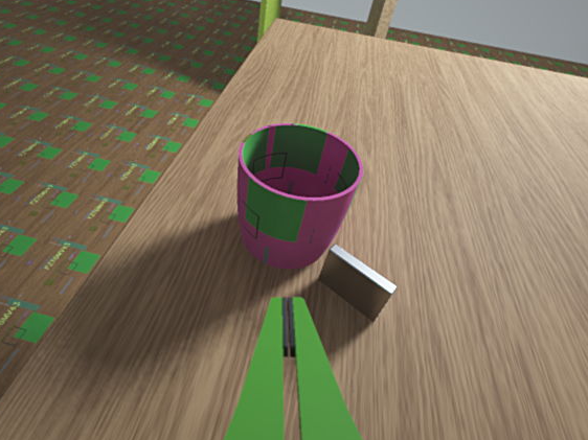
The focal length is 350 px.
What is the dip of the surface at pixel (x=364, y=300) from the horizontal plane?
90°
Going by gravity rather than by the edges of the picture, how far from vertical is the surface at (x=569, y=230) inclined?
90°
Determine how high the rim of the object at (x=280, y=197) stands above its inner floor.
0.09 meters
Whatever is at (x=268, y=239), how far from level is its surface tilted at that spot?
85°
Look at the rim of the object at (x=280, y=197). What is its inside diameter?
0.09 meters
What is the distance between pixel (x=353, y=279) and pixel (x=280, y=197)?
0.09 meters
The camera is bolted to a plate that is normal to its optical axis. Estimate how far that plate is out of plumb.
46°
